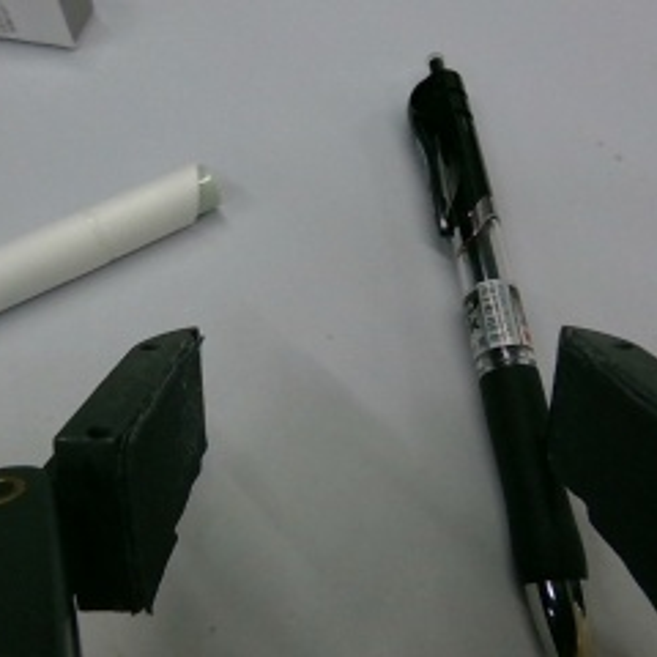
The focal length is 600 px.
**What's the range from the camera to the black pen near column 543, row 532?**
Around 10.1 cm.

